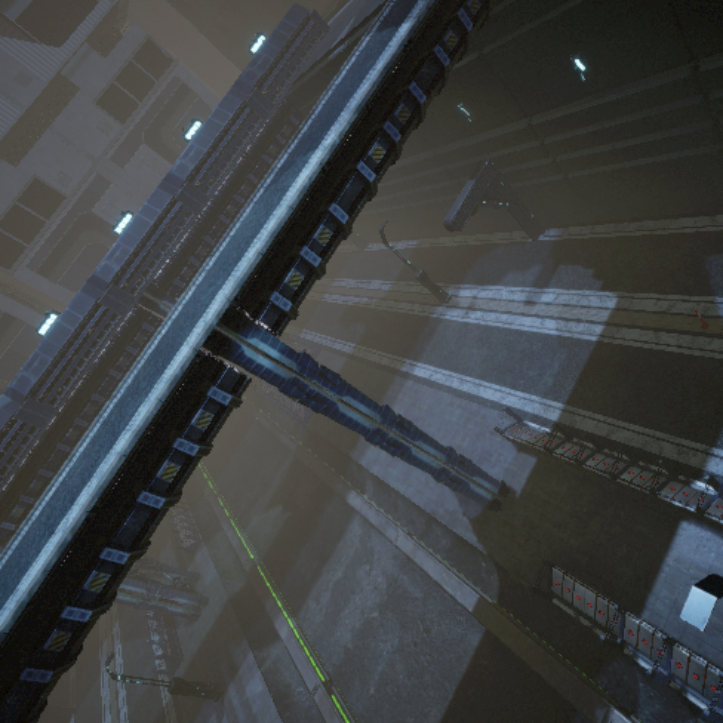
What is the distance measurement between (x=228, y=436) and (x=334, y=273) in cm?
1659

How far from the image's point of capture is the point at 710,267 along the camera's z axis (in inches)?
603

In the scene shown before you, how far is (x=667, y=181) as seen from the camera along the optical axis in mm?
16266

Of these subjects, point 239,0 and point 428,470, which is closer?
point 428,470

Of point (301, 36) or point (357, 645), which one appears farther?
point (301, 36)

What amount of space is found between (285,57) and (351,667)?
2888 cm

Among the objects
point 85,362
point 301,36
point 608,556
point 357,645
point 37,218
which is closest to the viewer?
point 608,556

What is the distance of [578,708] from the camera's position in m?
12.4

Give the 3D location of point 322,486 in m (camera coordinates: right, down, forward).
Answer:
(-2.15, 7.23, 27.82)

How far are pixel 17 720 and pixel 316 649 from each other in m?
13.2

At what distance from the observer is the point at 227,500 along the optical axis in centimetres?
3588

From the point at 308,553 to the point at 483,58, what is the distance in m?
23.9

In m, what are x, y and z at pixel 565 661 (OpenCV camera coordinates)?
(6.06, 8.88, 13.63)

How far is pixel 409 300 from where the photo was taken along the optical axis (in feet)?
95.5

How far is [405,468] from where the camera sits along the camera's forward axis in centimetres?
2170

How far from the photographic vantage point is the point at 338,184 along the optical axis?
12.6m

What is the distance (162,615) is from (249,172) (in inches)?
1043

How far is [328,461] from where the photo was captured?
2852 cm

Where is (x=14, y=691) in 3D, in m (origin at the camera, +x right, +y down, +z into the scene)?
(-7.05, 6.76, 10.52)

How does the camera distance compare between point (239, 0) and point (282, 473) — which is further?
point (239, 0)

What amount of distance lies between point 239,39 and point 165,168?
16069 mm

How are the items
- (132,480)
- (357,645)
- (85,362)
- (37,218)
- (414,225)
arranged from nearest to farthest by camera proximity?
(132,480)
(357,645)
(85,362)
(414,225)
(37,218)

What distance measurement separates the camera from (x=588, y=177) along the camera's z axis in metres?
18.0
